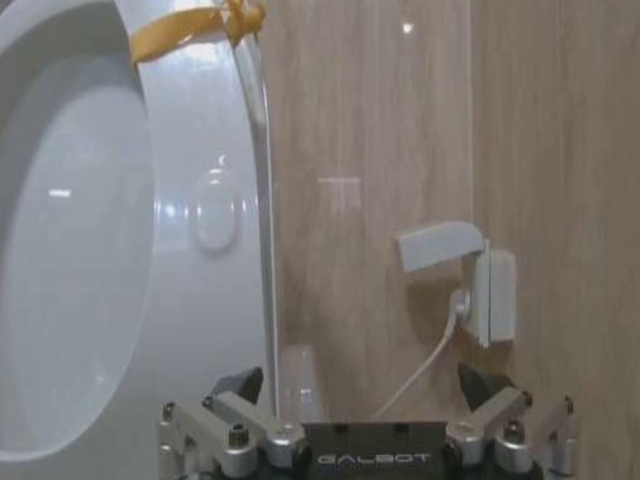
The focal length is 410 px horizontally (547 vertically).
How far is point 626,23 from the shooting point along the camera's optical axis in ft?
1.13

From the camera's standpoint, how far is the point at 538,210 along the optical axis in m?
0.48

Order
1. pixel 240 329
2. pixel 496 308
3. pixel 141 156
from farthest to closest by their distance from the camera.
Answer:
pixel 496 308 → pixel 141 156 → pixel 240 329

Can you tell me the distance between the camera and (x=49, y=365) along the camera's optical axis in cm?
36.2

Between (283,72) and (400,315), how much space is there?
1.131ft

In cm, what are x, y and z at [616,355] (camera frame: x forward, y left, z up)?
(34.7, -26.8, -7.8)

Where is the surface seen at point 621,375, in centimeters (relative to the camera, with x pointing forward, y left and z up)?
(33.9, -26.7, -9.0)

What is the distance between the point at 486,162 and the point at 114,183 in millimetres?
498

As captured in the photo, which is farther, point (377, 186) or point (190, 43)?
point (377, 186)

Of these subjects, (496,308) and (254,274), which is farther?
(496,308)

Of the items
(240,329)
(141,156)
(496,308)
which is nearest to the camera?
(240,329)

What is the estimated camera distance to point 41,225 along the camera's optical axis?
0.38 m

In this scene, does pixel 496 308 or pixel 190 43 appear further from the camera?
pixel 496 308

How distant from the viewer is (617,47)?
0.35m

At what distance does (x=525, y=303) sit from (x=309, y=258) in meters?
0.32

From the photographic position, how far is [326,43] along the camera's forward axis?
659 millimetres

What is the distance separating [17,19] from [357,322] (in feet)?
1.60

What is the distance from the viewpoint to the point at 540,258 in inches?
18.63

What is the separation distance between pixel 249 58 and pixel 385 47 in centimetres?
37.9

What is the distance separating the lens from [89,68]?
0.40m

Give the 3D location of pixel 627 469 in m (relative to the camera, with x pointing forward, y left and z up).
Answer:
(0.330, -0.267, -0.149)

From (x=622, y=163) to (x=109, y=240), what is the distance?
0.46 metres

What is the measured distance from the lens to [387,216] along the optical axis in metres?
0.65
